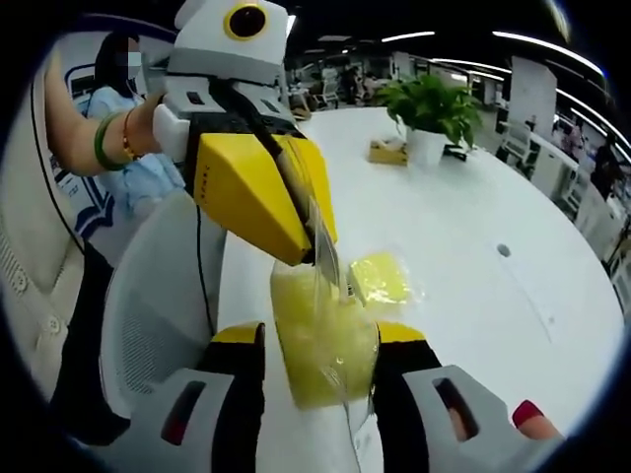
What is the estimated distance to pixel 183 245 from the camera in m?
0.350

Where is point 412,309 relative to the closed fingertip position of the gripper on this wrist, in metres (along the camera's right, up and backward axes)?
(0.136, -0.063, -0.154)

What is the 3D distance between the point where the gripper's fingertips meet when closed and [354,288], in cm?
17.4

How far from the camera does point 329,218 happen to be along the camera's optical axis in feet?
0.205

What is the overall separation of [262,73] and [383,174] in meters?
0.546

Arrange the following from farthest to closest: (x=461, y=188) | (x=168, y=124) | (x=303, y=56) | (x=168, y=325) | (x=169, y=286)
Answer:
(x=303, y=56), (x=461, y=188), (x=169, y=286), (x=168, y=325), (x=168, y=124)

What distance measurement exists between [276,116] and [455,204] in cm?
53.5

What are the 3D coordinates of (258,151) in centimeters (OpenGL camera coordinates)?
(-1.8, 2.6, -6.0)

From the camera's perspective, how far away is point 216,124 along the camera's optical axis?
62mm

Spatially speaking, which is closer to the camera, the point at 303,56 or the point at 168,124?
the point at 168,124

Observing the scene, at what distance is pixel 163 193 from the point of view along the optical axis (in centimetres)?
72.4

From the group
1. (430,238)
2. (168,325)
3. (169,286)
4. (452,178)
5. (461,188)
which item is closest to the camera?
(168,325)

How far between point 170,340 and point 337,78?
5.835 m

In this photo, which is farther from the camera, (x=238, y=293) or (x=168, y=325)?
(x=238, y=293)

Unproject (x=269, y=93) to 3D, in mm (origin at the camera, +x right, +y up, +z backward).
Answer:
(-32, 94, -115)

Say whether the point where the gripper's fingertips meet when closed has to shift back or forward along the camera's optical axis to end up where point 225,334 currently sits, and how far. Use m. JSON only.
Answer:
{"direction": "back", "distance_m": 0.040}

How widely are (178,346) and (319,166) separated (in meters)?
0.334

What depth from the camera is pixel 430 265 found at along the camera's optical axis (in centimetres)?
33.7

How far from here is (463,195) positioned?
48.7cm

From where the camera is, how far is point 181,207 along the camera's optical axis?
374 mm

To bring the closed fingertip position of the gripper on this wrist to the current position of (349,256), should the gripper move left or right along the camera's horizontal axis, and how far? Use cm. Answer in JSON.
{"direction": "right", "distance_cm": 4.8}

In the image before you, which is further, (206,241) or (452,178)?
(452,178)

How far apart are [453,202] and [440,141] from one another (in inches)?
9.62

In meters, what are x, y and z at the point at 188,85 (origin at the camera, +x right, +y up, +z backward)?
(-0.069, 0.080, -0.075)

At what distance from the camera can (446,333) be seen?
24.0cm

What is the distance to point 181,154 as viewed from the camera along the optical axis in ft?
0.222

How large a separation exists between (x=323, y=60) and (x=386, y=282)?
19.156ft
